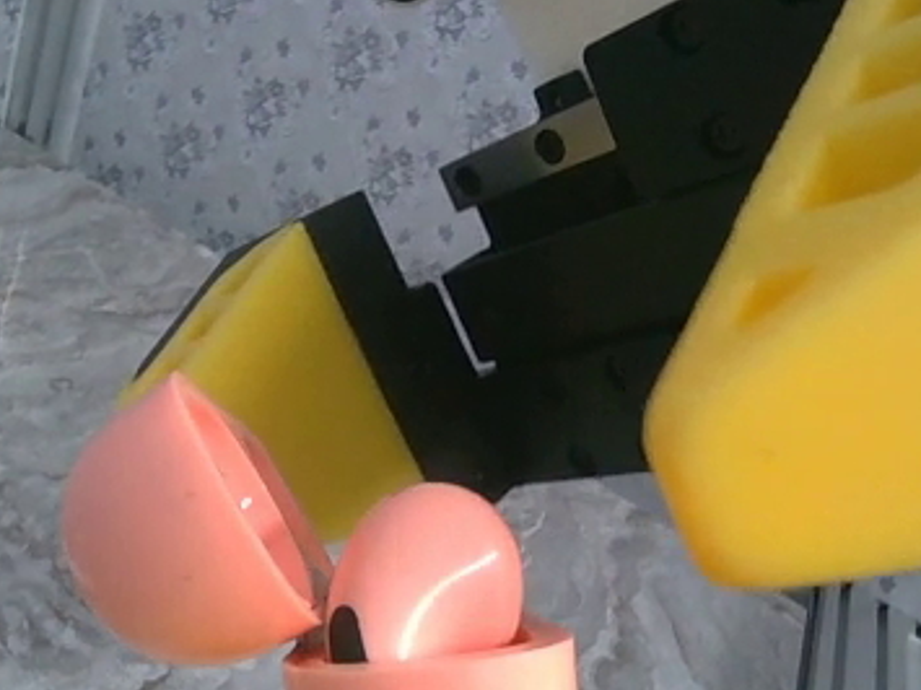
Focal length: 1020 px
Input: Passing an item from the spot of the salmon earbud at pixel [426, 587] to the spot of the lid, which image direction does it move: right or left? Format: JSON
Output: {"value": "left"}
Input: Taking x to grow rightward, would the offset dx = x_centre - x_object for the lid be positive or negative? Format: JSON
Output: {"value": "positive"}
